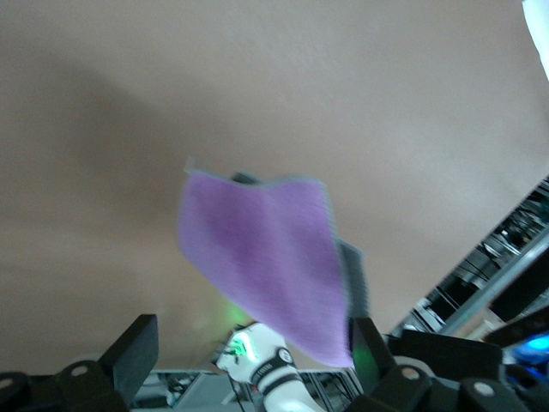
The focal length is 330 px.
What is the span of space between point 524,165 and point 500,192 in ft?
0.350

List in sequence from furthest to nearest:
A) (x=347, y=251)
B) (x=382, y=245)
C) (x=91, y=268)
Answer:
(x=382, y=245), (x=91, y=268), (x=347, y=251)

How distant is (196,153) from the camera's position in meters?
0.572

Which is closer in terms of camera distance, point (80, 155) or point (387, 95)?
point (80, 155)

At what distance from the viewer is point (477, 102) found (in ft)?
2.588

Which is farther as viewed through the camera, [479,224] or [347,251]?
[479,224]

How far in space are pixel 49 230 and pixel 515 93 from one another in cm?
106.9

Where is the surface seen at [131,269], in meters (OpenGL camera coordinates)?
(-0.288, -0.118, -0.656)

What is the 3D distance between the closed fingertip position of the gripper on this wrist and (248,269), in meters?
0.056

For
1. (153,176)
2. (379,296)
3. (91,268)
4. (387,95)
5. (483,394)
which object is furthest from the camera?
(379,296)

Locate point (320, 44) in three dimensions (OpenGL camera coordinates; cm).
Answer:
(7.2, 27.5, -54.9)

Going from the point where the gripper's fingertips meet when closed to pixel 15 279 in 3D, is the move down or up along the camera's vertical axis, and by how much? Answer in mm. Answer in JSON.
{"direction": "down", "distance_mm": 58}

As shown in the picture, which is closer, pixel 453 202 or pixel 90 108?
pixel 90 108

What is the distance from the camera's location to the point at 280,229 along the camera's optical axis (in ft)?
0.647

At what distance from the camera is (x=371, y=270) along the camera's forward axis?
1.031 metres

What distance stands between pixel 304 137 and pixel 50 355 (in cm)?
70.0

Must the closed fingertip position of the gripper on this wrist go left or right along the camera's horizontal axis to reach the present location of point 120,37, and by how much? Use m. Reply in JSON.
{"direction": "left", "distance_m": 0.196}

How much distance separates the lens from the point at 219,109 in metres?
0.543

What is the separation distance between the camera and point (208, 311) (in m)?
0.828

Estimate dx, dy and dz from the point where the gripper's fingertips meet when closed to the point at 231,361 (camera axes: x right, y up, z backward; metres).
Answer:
(-0.120, -0.368, -0.773)

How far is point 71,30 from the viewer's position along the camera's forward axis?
0.410 m

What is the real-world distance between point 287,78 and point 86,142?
0.333 meters

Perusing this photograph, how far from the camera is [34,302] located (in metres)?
0.609

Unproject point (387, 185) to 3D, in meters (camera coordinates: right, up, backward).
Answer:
(0.275, 0.059, -0.828)

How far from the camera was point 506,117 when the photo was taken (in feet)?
2.854

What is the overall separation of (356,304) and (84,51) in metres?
0.458

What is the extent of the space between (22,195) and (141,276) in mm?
262
